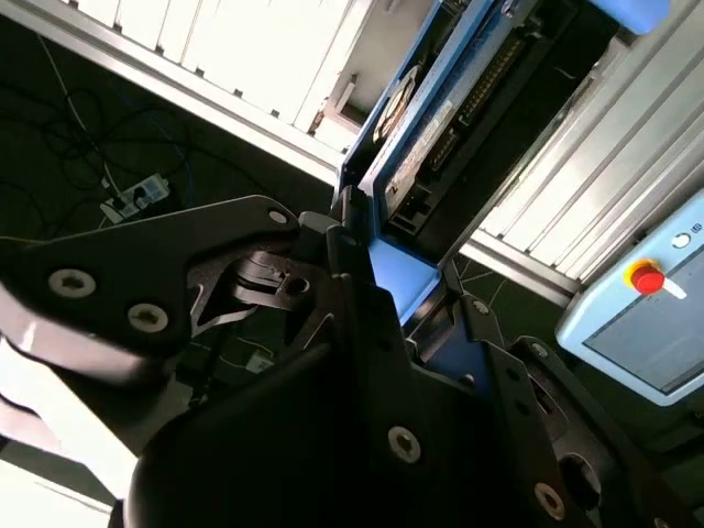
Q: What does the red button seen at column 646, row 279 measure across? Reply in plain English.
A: Probably around 1.3in.
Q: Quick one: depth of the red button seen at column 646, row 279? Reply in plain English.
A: The camera is 17.9in from the red button seen at column 646, row 279.
